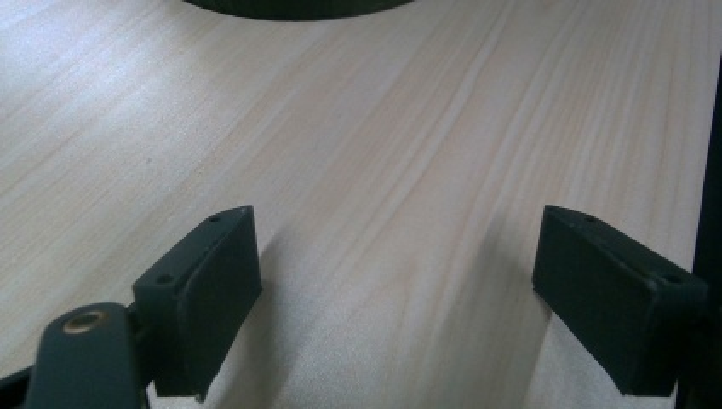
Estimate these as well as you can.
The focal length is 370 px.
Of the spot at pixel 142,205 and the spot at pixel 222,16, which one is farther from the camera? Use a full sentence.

Checking the spot at pixel 222,16 against the spot at pixel 142,205, the farther from the camera turns out to be the spot at pixel 222,16.

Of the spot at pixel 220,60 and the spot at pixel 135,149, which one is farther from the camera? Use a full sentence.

Checking the spot at pixel 135,149 against the spot at pixel 220,60, the farther from the camera turns out to be the spot at pixel 220,60.

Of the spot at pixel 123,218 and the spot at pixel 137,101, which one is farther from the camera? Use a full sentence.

Checking the spot at pixel 137,101 against the spot at pixel 123,218, the farther from the camera turns out to be the spot at pixel 137,101.

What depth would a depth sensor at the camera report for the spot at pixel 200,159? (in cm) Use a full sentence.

The photo places the spot at pixel 200,159 at a depth of 12.6 cm.

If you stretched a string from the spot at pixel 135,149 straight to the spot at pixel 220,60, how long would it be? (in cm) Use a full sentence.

Measured in 3D, the distance from the spot at pixel 135,149 to the spot at pixel 220,60 is 5.0 cm.

